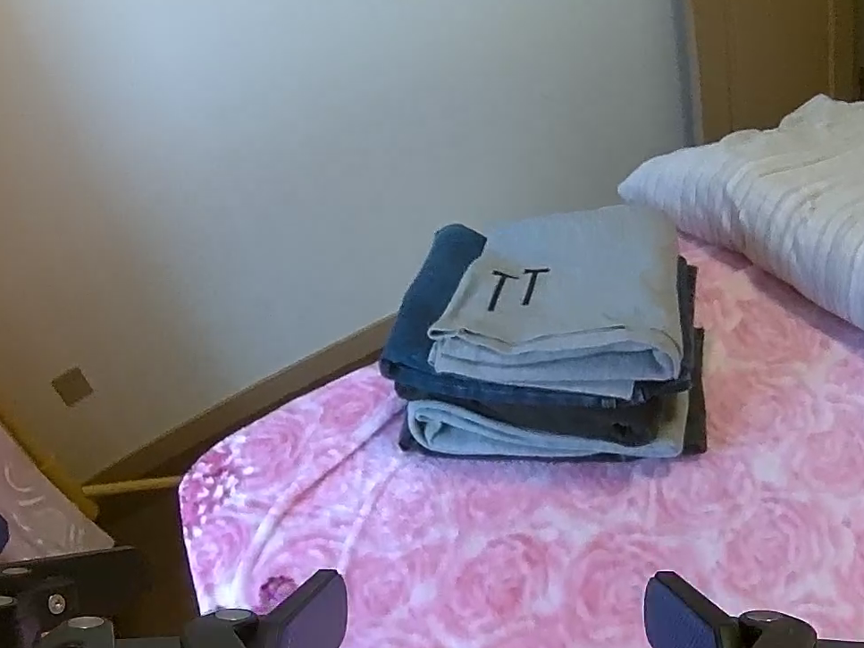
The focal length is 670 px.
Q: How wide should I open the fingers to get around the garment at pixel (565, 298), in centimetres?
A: The width of the garment at pixel (565, 298) is 20.9 cm.
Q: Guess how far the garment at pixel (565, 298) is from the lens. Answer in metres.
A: The distance from the camera to the garment at pixel (565, 298) is 0.590 m.
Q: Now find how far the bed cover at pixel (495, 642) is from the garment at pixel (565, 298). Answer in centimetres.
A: The actual distance between the garment at pixel (565, 298) and the bed cover at pixel (495, 642) is close to 30.3 cm.
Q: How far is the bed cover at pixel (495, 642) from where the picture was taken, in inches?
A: From the lens, the bed cover at pixel (495, 642) is about 20.6 in away.
